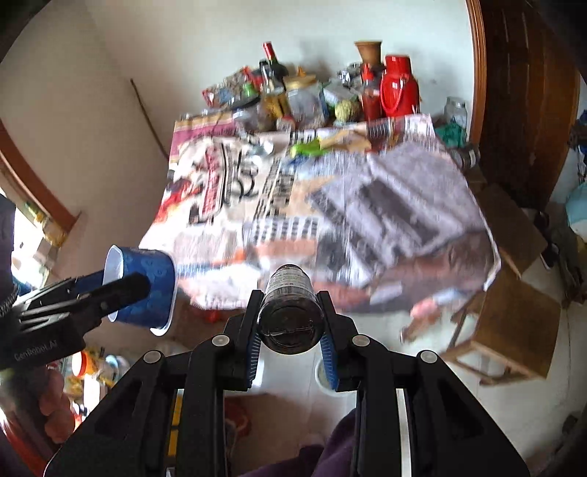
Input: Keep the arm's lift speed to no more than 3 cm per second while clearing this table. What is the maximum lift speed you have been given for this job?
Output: The maximum lift speed is 3 cm per second.
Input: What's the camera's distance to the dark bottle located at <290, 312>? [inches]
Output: It's about 4 inches away.
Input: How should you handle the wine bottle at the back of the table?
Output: Grip it firmly around the body and keep it upright, since it may be glass and could tip over.
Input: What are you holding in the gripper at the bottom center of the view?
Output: A shiny, dark cylindrical container
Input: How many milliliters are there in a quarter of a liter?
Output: 250 milliliters
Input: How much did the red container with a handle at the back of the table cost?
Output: Can't tell from the photo
